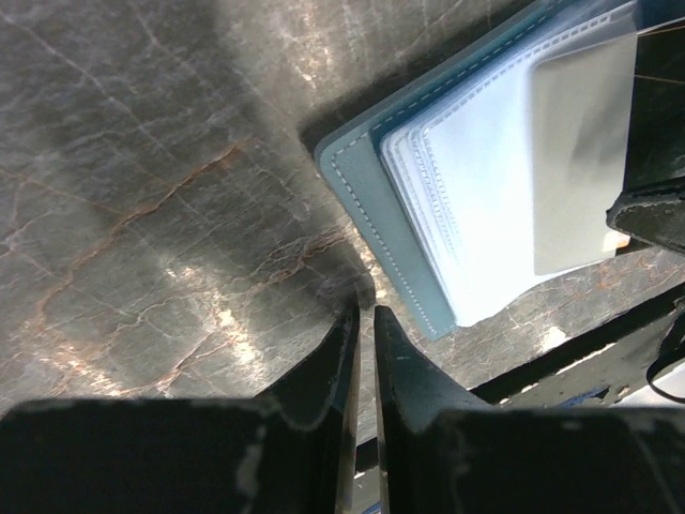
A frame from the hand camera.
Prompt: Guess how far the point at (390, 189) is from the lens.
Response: 11.5 cm.

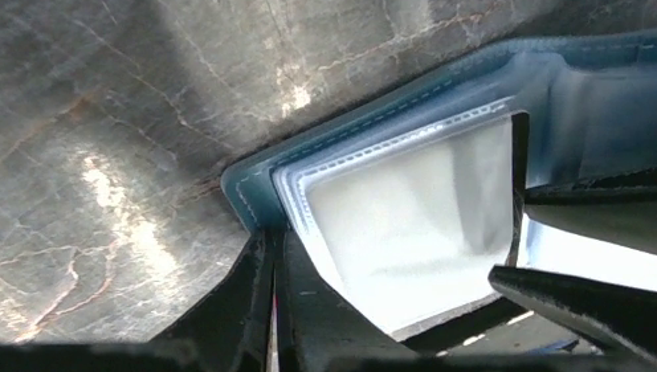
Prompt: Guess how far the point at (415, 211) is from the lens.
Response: 16.1 cm.

